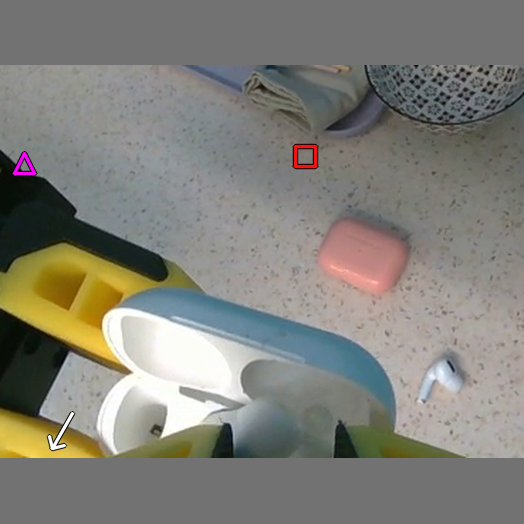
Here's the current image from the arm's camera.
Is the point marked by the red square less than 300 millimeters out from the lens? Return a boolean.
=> False
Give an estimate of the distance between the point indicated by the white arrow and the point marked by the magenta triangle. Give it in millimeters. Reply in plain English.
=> The estimated distance from the point marked by the magenta triangle to the point indicated by the white arrow is 484 millimeters.
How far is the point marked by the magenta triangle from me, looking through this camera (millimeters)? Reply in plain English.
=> Measured from the camera, the point marked by the magenta triangle is 543 millimeters away.
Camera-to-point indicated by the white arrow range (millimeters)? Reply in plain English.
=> Relative to the camera, the point indicated by the white arrow sits at a depth of 119 millimeters.
